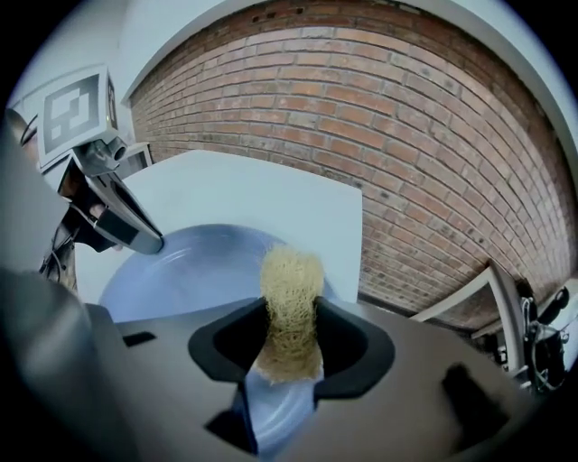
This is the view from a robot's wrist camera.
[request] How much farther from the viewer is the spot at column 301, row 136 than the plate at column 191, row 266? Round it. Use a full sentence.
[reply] The depth of the spot at column 301, row 136 minus the depth of the plate at column 191, row 266 comes out to 32 cm.
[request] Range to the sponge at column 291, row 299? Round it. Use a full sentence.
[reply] The distance from the camera to the sponge at column 291, row 299 is 9 cm.
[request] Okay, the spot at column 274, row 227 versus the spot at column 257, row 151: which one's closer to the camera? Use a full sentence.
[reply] Of the spot at column 274, row 227 and the spot at column 257, row 151, the one in front from the camera's view is the spot at column 274, row 227.
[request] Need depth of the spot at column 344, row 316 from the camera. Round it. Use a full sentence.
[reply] The depth of the spot at column 344, row 316 is 6 cm.
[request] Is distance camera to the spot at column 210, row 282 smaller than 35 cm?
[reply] yes
